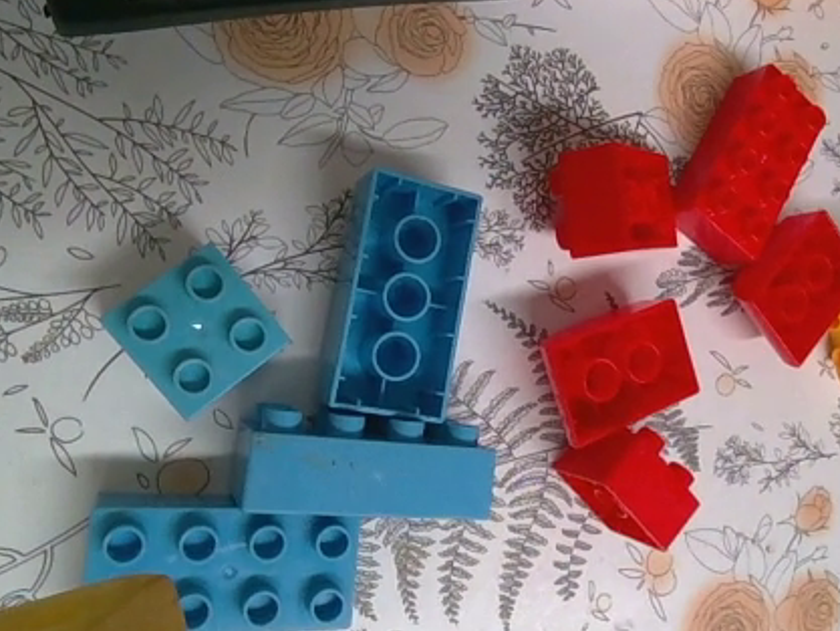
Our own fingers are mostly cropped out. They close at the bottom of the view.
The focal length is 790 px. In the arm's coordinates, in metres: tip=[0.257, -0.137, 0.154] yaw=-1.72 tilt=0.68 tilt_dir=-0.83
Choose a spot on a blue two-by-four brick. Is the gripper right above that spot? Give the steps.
Blue two-by-four brick: pixel (409, 244)
Where the gripper would land: (340, 485)
Gap right in the picture ≈ 0.022 m
Gap up in the picture ≈ 0.062 m
Picture right, in the arm's axes = (cos(yaw), sin(yaw)) = (cos(-1.72), sin(-1.72)) = (-0.149, -0.989)
Picture up, in the arm's axes = (-sin(yaw), cos(yaw)) = (0.989, -0.149)
Move = gap right × picture right + gap up × picture up = 0.022 × (-0.149, -0.989) + 0.062 × (0.989, -0.149) = (0.058, -0.031) m
Goal = tip + move = (0.257, -0.137) + (0.058, -0.031) = (0.315, -0.168) m
Distance to move = √(0.058² + (-0.031)²) = 0.066 m
Lined up (within 0.02 m)? 0.066 ≥ 0.02, so no
